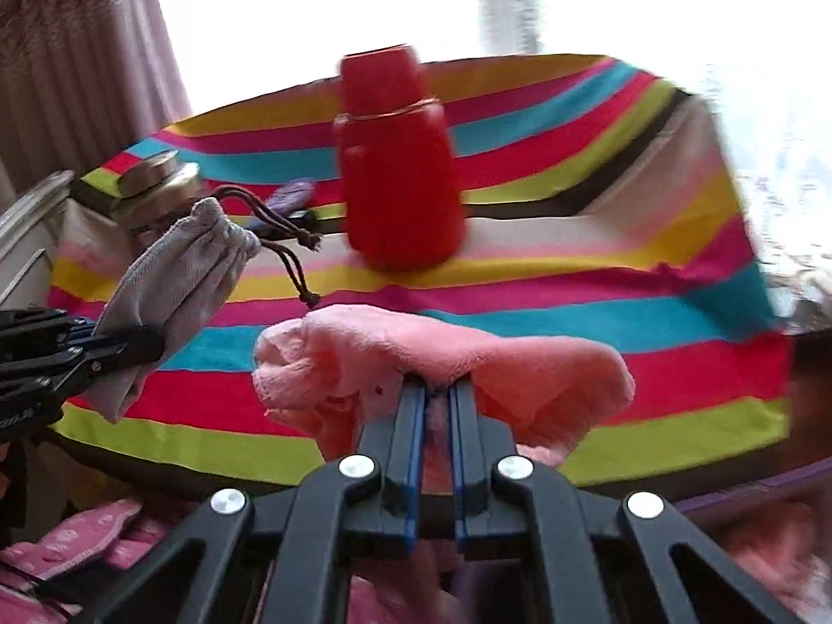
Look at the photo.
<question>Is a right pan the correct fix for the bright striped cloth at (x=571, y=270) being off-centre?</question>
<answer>yes</answer>
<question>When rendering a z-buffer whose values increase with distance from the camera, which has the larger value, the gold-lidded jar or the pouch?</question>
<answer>the gold-lidded jar</answer>
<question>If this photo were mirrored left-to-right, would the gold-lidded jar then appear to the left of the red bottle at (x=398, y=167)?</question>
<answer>no</answer>
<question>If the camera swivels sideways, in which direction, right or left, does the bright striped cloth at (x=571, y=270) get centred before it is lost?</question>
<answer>right</answer>
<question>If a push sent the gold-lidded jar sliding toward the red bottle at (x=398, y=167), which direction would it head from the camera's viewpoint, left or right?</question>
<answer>right</answer>
